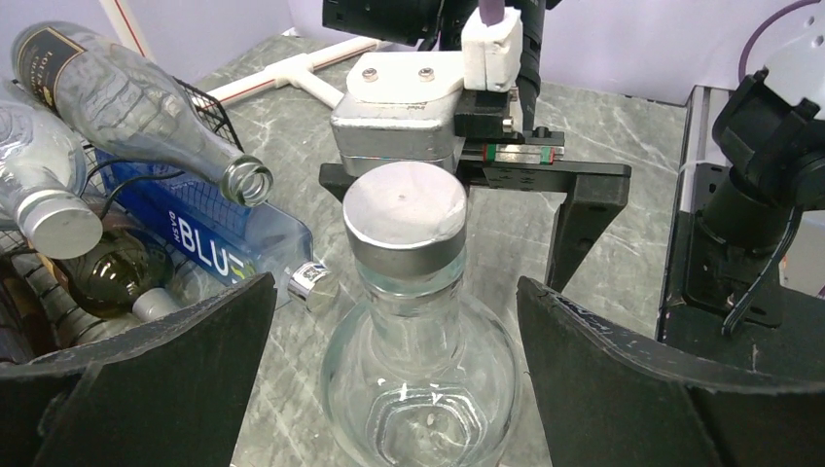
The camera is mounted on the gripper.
Query: The blue bottle at (238,240) — depth? Tell me briefly.
Result: Maybe 32.0 cm.
Query: how much further does the gripper need to advance to be level with the labelled bottle at (44,209)
Tell me briefly.
Result: That'd be 7.3 cm.
Query: Tell me the sideways distance I'd have to cover to line up with the labelled bottle at (44,209). Tell me briefly.
Result: 19.7 cm to the left, roughly.
Query: Please estimate the fingertips' distance from the silver cap at (405,199). Tell me briefly.
Result: Distance is 4.8 cm.
Query: I need to line up with the blue bottle at (238,240). How far sideways? Tell me briefly.
Result: That's 12.7 cm to the left.
